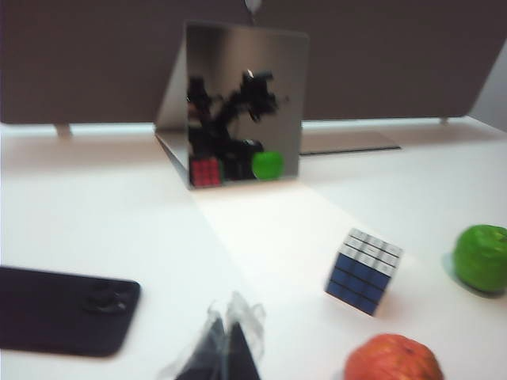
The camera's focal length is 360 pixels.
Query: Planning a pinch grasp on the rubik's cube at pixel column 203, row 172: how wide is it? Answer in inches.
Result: 1.8
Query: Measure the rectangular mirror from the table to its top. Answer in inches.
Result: 8.4
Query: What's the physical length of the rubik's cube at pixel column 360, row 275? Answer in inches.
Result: 3.0
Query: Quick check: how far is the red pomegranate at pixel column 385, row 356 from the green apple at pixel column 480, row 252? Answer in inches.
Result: 9.3
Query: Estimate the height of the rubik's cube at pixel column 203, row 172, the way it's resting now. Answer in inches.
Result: 1.7
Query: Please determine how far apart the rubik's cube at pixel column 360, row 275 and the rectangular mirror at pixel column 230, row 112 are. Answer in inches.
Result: 11.8
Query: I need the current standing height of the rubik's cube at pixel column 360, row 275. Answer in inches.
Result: 2.3
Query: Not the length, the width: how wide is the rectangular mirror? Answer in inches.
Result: 9.1
